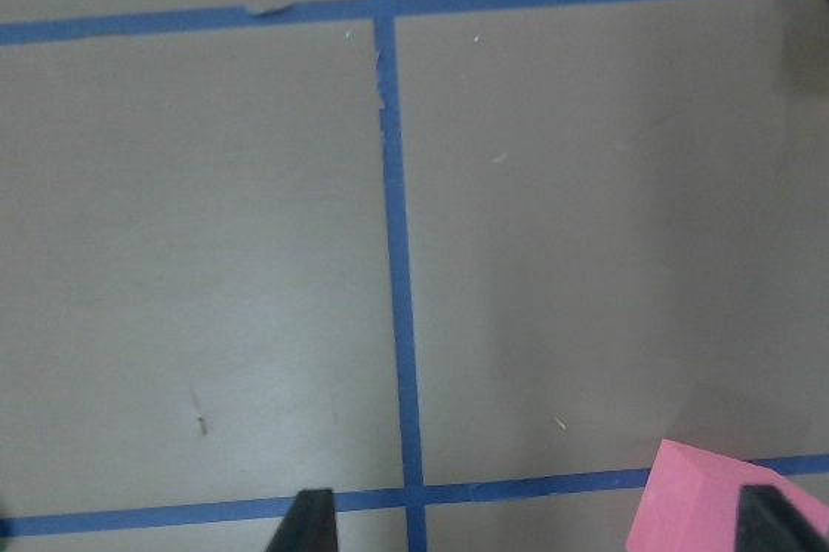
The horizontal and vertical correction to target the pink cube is 6.8 centimetres to the right and 6.8 centimetres down.
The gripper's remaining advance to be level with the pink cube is 11.8 centimetres.
